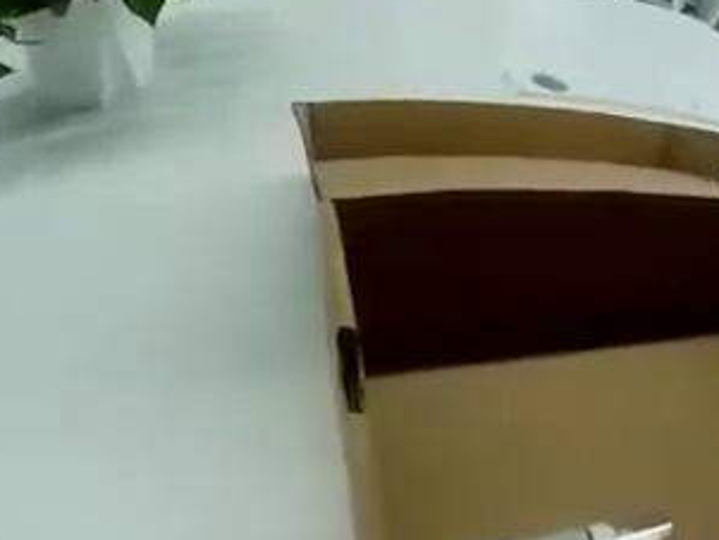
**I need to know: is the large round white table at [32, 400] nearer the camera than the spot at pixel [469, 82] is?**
Yes.

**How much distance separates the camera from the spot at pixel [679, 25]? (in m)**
Approx. 0.83 m.

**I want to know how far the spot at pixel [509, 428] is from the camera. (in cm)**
Approx. 22 cm.

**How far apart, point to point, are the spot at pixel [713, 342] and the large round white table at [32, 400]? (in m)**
Approx. 0.40 m.

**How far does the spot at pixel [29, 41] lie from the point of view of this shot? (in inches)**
Approx. 14 in.

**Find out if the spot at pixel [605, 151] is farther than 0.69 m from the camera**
No.

